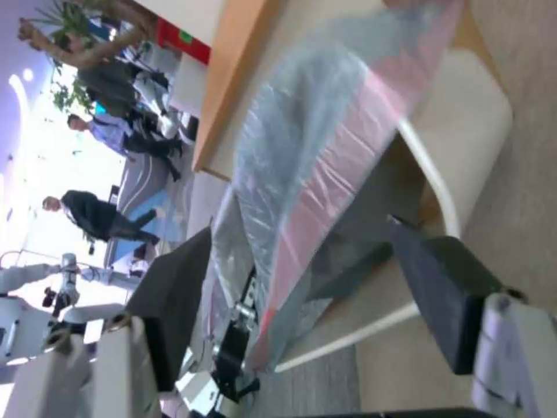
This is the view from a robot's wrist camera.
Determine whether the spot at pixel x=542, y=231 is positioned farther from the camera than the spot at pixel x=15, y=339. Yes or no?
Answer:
no
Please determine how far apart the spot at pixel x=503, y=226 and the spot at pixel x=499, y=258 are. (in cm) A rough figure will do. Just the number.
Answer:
4
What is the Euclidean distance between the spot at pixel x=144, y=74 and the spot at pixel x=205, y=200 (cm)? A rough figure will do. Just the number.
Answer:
86
